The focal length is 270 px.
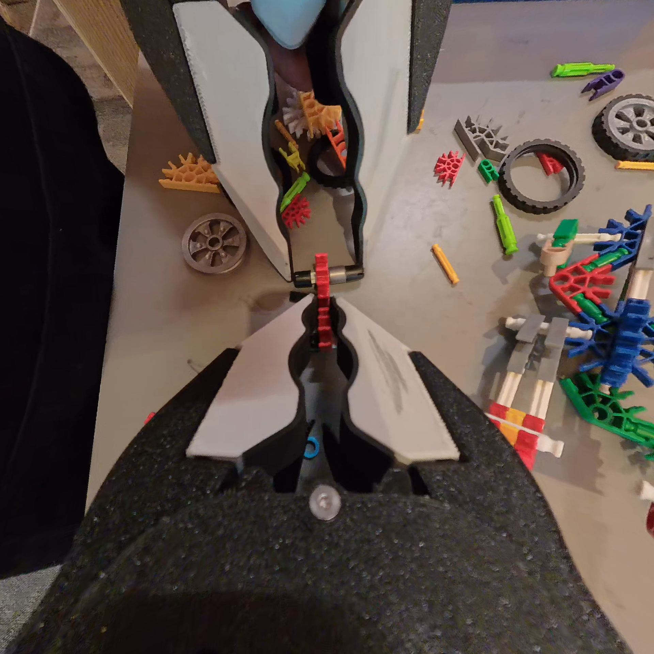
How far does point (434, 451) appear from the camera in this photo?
0.064 metres

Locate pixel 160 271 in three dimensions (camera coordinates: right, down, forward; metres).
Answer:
(-0.100, -0.033, 0.165)

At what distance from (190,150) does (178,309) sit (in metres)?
0.111

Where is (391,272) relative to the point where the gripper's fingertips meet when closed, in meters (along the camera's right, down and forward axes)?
(0.037, -0.017, 0.008)

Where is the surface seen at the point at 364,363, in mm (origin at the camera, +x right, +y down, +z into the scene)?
(12, 12, 90)

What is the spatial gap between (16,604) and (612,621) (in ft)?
5.278

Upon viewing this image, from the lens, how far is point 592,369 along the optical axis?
5.57 inches

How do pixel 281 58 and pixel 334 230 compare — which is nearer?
pixel 281 58

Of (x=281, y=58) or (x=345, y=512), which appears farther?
(x=281, y=58)

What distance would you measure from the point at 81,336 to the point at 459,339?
0.655 ft

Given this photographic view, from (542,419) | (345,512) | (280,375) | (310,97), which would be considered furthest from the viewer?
(310,97)

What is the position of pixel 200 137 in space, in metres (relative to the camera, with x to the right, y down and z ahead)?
(-0.046, -0.069, 0.099)

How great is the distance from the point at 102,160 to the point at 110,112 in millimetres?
1866

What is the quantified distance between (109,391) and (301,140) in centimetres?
19.2

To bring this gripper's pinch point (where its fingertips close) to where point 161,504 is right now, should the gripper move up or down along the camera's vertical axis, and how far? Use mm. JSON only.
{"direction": "down", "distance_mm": 50}

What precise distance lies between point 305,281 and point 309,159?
0.083 meters

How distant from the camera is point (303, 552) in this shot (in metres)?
0.045

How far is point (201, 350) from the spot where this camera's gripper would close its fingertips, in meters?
0.076

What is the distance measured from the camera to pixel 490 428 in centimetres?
7.0

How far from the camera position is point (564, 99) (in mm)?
181

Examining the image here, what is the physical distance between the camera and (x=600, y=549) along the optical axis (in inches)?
4.95

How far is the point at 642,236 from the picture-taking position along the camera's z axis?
0.129 m

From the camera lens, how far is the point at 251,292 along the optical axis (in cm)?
16.1

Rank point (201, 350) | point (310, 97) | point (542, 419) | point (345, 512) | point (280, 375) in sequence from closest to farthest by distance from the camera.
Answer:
point (345, 512), point (280, 375), point (542, 419), point (201, 350), point (310, 97)

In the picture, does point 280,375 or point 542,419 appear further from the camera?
point 542,419

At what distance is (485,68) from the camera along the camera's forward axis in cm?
18.9

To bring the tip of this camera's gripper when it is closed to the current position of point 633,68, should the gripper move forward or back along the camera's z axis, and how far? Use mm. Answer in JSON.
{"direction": "forward", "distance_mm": 32}
